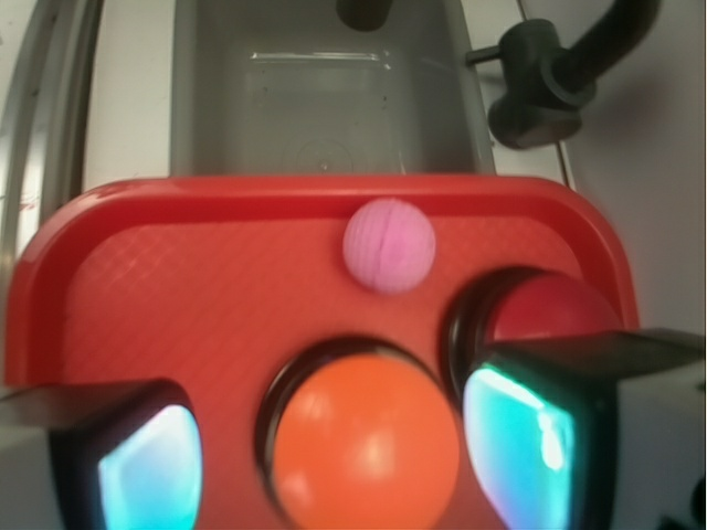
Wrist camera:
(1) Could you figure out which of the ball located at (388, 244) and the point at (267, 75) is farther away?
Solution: The point at (267, 75) is more distant.
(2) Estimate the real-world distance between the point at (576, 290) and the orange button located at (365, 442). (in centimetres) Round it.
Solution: Close to 11 centimetres.
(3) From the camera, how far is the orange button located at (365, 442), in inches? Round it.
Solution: Somewhere near 5 inches.
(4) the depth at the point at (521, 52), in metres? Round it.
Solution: About 0.18 metres from the camera.
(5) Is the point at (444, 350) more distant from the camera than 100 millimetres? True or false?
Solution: true
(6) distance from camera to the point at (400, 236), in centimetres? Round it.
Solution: It's roughly 14 centimetres from the lens.
